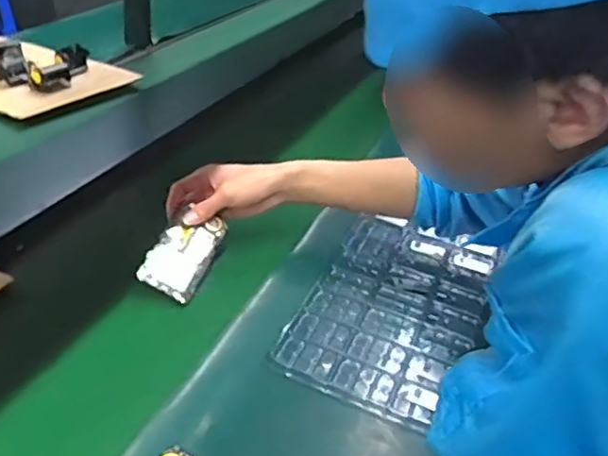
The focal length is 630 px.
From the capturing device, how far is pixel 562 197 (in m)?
0.36

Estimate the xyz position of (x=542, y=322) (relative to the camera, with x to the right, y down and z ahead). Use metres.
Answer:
(0.134, 0.053, 0.363)

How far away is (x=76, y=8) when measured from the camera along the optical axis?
2.31 meters

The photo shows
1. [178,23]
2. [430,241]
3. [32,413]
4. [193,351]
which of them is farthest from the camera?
[178,23]

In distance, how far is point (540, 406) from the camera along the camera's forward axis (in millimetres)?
379

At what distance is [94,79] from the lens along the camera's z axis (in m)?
1.27

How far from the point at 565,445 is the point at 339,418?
0.857 feet

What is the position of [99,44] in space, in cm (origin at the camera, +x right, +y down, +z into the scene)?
(-50.4, -45.2, 153.9)

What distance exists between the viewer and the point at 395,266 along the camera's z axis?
0.83m

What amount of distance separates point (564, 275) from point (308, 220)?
0.58m

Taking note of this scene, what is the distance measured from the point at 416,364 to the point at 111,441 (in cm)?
33.0

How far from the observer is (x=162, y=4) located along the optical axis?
82.35 inches

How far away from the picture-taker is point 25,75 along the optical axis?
120.3 centimetres

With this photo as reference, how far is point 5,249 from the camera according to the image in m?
0.77

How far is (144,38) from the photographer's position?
1489mm

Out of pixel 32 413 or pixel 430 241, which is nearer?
pixel 32 413

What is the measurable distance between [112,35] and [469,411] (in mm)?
1378

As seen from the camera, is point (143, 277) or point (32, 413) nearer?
point (32, 413)

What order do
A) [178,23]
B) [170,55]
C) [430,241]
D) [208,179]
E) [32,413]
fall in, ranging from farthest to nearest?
[178,23] → [170,55] → [430,241] → [208,179] → [32,413]

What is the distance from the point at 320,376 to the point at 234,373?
89mm

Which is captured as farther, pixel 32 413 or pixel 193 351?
pixel 193 351

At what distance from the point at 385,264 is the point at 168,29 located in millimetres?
1533

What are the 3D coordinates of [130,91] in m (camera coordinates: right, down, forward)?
(-0.354, -0.280, 1.278)
